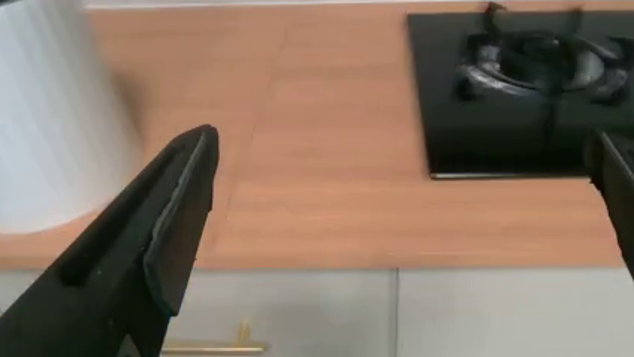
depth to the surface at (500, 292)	43.6 cm.
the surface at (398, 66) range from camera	66.1 cm.
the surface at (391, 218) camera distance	44.8 cm.
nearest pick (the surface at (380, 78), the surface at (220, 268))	The surface at (220, 268).
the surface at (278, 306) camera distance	47.6 cm.
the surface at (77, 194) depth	46.2 cm.
